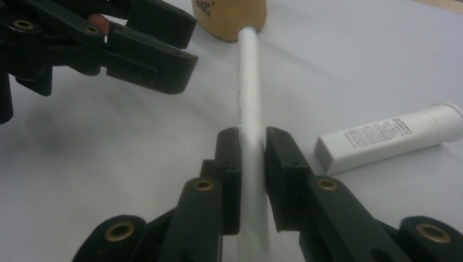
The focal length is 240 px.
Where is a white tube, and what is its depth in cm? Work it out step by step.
Pixel: (354, 146)
Opposite edges: (385, 120), (394, 154)
Size in the image = sqrt((394 - 385)**2 + (154 - 120)**2) = 35 px
Real size ~ 2.2 cm
Depth = focal length * real size / size in the image = 240 * 2.2 / 35 = 15.1 cm
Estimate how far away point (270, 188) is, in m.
0.08
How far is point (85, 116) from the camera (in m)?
0.19
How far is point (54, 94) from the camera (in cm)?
21.1
